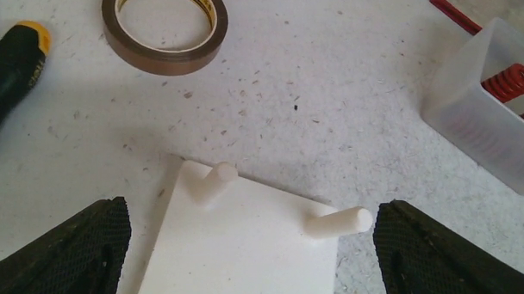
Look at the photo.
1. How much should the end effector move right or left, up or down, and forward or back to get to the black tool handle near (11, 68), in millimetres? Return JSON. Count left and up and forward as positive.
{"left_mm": 152, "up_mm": 2, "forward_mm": 121}
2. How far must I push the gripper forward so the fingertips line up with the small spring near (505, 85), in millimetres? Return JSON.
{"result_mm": 234}
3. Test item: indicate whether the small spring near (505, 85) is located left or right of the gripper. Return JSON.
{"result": "right"}
